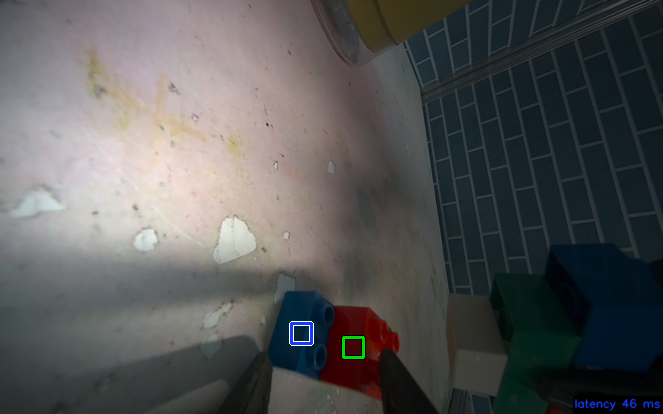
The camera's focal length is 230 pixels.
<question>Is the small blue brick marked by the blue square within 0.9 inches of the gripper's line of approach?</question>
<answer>Yes.</answer>
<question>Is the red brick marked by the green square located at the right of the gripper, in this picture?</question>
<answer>Yes.</answer>
